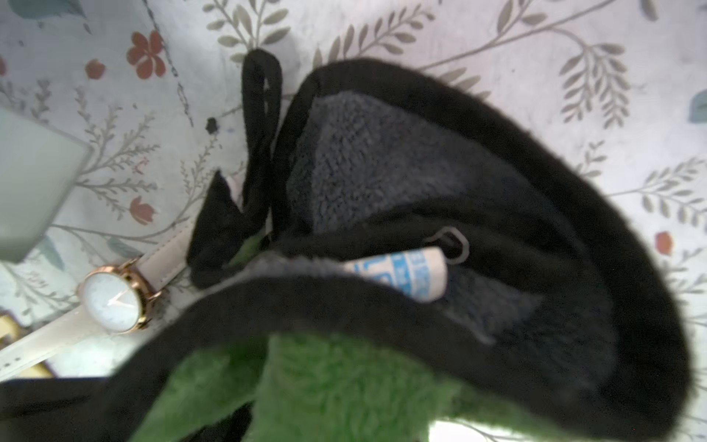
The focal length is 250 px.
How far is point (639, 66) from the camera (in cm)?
8.8
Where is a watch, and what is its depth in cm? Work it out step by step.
Location: (119, 292)
Edge pixels: (84, 278), (113, 334)
Span in the image = √((113 - 84)² + (334 - 278)²) = 63 px
Physical span ≈ 2.8 cm
Distance = focal length · physical span / span in the image = 250 · 2.8 / 63 = 11.1 cm
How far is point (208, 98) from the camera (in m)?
0.10
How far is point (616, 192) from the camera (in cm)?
9.7
